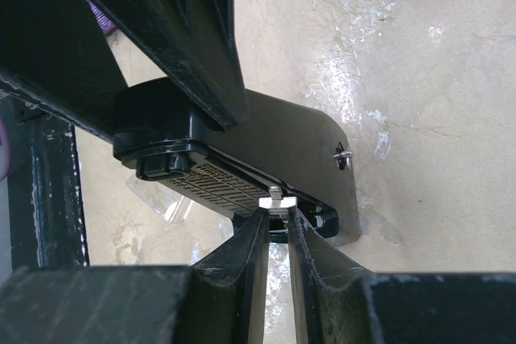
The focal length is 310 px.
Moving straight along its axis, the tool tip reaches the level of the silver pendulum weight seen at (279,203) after 6 millimeters.
